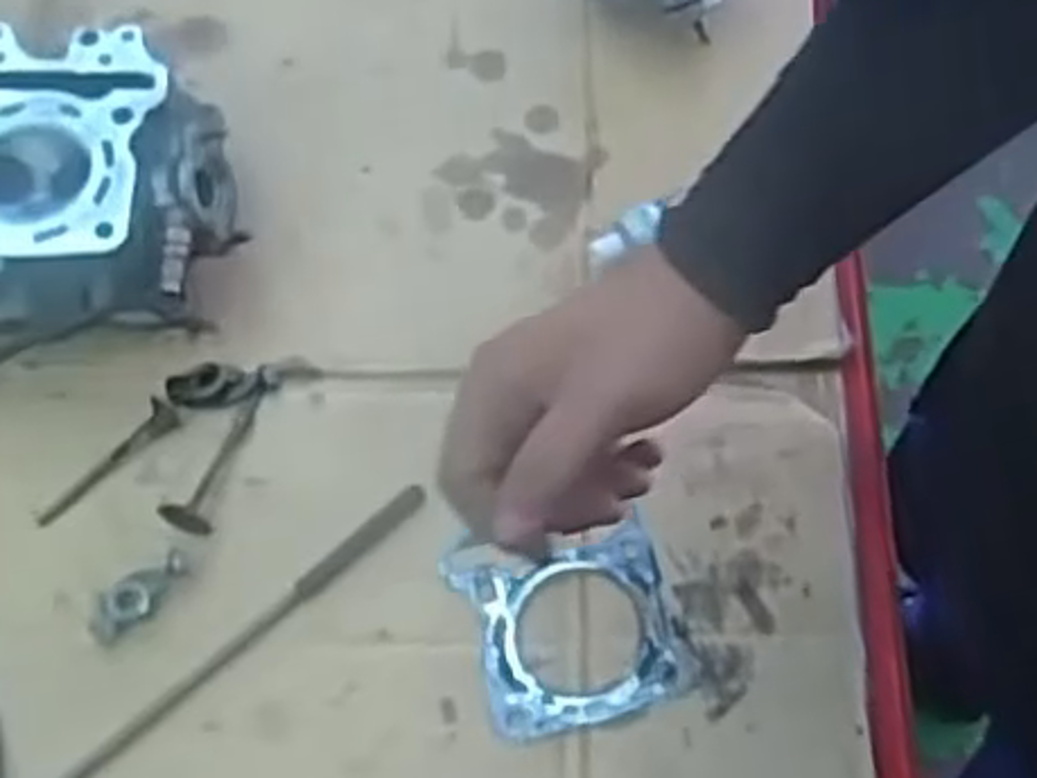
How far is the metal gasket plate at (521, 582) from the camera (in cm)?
66.8
